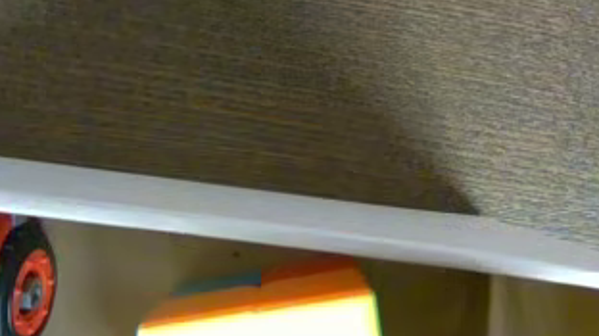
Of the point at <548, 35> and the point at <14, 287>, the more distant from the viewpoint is the point at <548, 35>.
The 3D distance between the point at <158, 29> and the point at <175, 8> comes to 0.8 cm.
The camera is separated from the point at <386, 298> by 17.8 cm.
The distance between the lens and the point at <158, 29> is 17.7 cm.
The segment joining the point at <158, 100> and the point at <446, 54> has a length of 8.2 cm.
